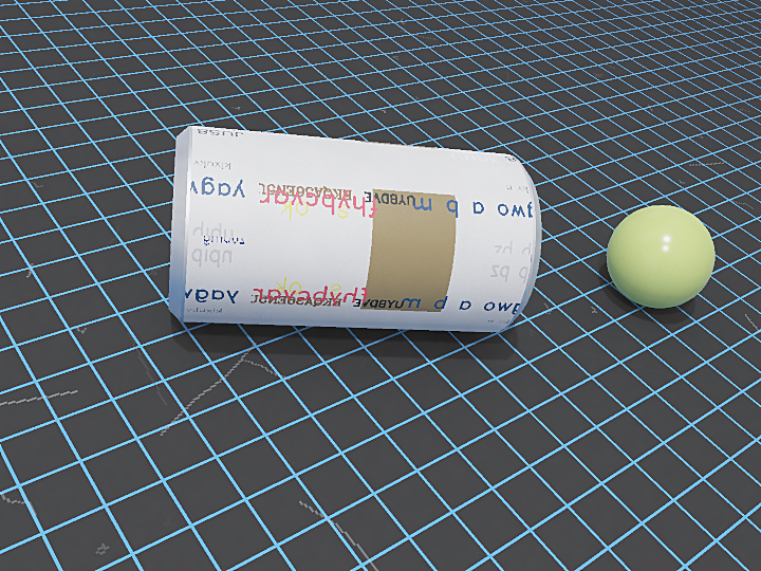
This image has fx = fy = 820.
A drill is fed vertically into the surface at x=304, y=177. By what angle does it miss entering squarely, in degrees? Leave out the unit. 22
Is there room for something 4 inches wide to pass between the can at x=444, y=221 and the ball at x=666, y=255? no
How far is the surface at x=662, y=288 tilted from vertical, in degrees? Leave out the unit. 1
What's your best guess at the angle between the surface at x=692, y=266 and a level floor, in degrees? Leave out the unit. 62
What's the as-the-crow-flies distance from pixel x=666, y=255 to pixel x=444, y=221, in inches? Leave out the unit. 4
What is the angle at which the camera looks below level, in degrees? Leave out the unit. 40
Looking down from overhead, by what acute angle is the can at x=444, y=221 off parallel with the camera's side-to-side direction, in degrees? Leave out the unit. 9
